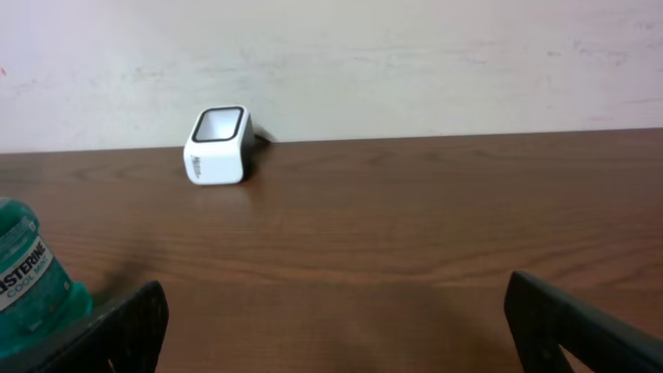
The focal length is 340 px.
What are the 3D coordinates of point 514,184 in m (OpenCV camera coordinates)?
(0.238, 0.000, 0.427)

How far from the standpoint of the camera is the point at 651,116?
0.525 metres

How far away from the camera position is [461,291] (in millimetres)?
293

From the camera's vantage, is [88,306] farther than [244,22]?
No

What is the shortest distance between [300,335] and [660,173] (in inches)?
18.91

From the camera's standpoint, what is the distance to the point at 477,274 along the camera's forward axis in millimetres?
308

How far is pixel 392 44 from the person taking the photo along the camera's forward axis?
51.8 cm

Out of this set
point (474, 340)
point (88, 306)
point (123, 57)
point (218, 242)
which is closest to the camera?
point (474, 340)

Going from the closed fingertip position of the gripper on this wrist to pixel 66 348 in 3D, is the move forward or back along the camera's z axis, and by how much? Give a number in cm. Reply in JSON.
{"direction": "back", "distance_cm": 3.4}

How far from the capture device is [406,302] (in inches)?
11.40

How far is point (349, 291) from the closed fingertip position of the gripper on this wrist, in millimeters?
221

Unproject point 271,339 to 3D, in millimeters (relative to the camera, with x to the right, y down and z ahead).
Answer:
(-46, 125, 272)

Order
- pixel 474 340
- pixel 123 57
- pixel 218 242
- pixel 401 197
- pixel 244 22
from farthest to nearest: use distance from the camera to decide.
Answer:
pixel 123 57, pixel 244 22, pixel 401 197, pixel 218 242, pixel 474 340

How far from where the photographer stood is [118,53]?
0.578 metres

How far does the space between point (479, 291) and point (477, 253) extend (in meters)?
0.050

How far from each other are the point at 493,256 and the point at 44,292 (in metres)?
0.390

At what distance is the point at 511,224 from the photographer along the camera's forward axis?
363mm

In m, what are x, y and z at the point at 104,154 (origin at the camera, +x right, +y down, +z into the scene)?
(-0.440, -0.059, 0.654)

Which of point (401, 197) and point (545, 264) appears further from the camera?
point (401, 197)

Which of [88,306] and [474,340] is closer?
[474,340]

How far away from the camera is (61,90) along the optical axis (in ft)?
2.052

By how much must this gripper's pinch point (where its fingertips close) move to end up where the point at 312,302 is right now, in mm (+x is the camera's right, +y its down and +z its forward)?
(-14, 69, 205)

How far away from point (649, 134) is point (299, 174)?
537 mm

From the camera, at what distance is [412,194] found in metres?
0.431

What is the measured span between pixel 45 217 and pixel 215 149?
263 mm

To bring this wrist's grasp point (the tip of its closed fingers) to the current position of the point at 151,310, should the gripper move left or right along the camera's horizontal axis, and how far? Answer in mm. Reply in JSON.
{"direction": "left", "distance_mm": 46}

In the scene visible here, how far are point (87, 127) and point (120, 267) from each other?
17.20 inches
